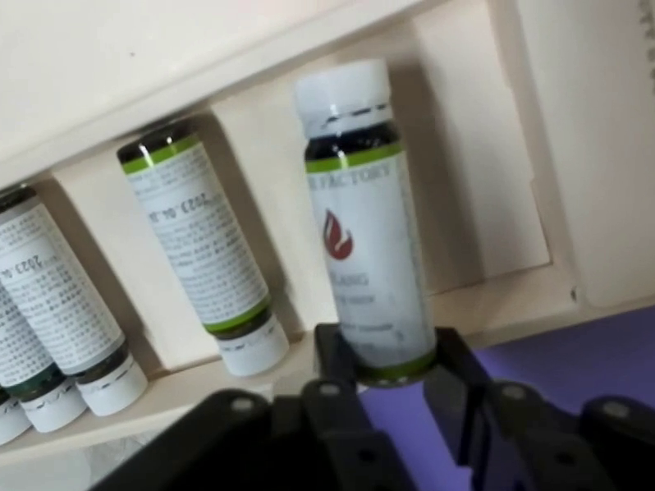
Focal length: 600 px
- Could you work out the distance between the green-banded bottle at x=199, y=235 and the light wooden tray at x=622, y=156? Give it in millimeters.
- 108mm
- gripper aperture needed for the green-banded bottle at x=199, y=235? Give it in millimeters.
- 23mm
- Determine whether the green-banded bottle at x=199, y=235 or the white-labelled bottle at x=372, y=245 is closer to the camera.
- The white-labelled bottle
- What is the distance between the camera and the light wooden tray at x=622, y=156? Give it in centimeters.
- 14.1cm
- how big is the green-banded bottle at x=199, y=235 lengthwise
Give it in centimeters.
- 7.8cm
